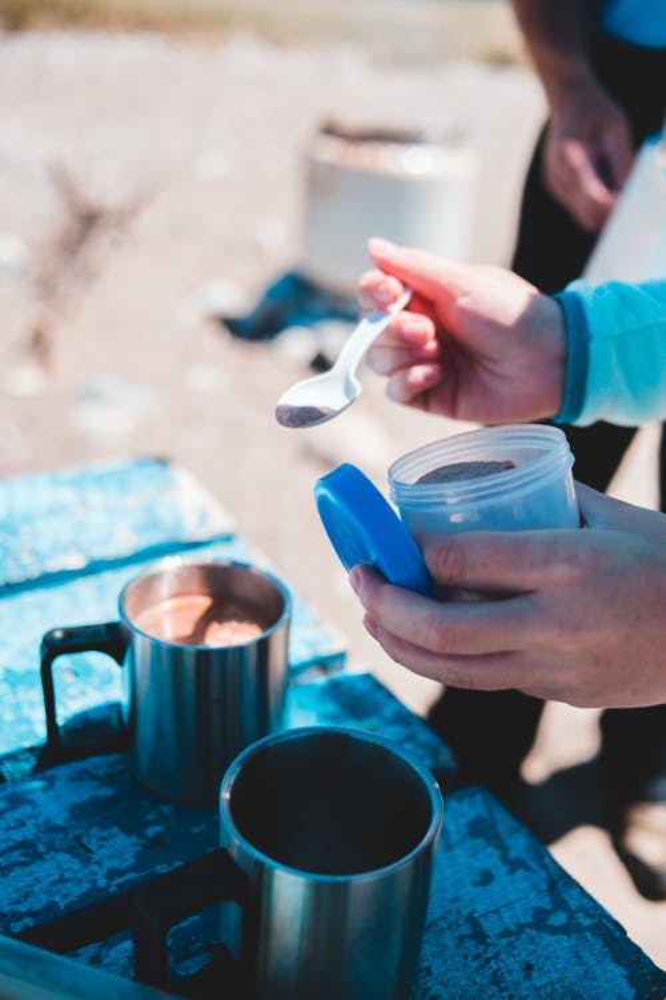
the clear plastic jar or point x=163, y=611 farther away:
point x=163, y=611
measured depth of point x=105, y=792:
700 millimetres
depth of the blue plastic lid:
579 millimetres
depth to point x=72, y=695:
760 millimetres
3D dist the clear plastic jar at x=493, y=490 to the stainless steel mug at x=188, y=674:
170 millimetres
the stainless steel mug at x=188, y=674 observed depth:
666 millimetres
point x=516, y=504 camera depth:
595 millimetres
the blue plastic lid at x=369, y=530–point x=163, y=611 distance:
187 millimetres
